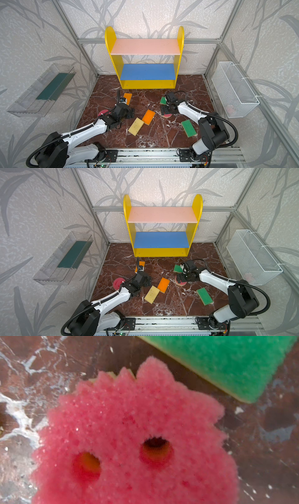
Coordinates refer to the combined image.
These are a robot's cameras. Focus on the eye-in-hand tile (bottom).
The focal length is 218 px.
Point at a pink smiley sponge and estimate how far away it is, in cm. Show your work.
Pixel: (134, 467)
Endpoints: (33, 498), (230, 455)
Apparent span = √((230 - 33)² + (498 - 455)²) = 202 px
True span ≈ 10.0 cm
Distance = focal length × true span / apparent span = 218 × 10.0 / 202 = 10.8 cm
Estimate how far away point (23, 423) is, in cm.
15.0
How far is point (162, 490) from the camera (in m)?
0.101
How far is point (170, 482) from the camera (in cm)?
10.0
